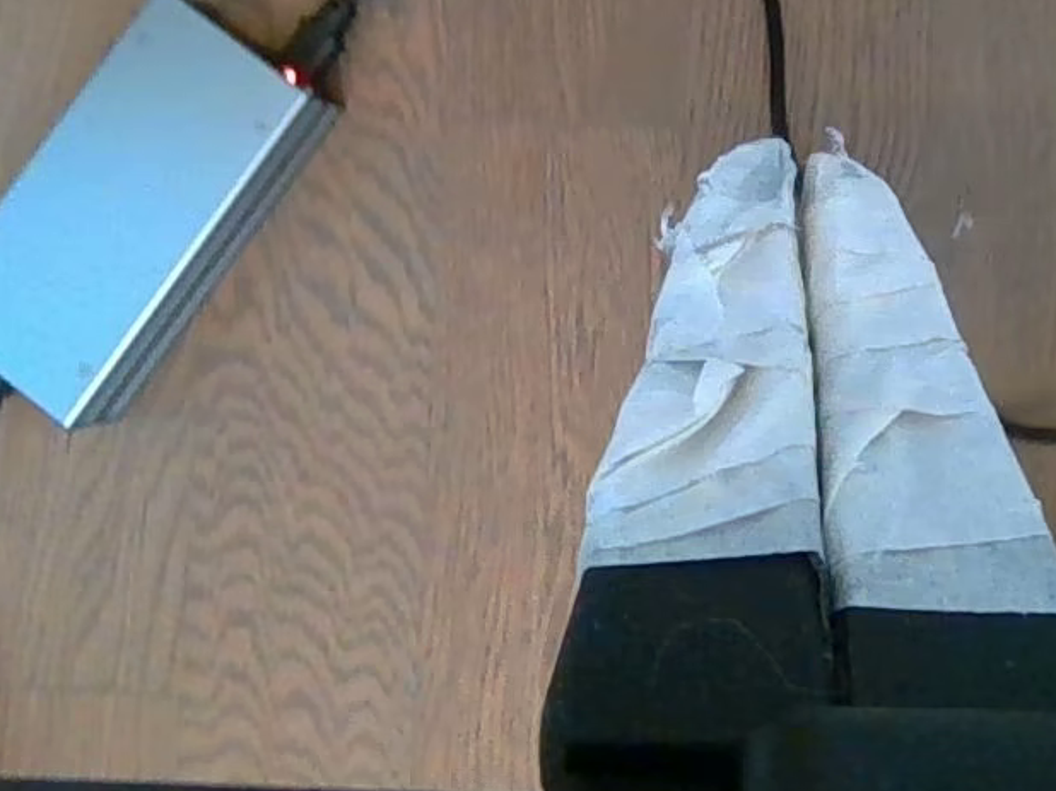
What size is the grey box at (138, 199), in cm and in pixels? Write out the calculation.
Real size ≈ 21.4 cm
Endpoints: (8, 380), (248, 49)
Size in pixels = √((248 − 8)² + (380 − 49)²) = 409 px
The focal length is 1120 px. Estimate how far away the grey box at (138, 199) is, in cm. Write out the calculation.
Depth = focal length × real size / size in pixels = 1120 × 21.4 / 409 = 58.6 cm
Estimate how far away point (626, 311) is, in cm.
61.3
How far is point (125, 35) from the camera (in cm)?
58.0
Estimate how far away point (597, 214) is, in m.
0.617
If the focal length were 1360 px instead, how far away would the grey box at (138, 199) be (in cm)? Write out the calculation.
Depth = focal length × real size / size in pixels = 1360 × 21.4 / 409 = 71.2 cm
